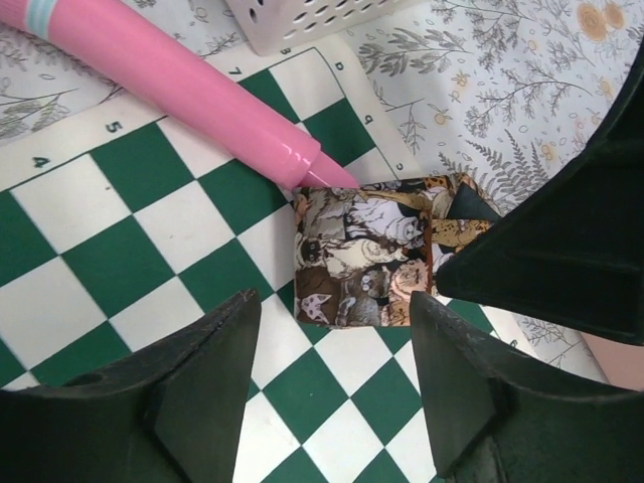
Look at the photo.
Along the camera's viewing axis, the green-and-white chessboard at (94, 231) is 20.6 cm out.
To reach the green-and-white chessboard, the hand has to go left.
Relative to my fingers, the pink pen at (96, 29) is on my left.
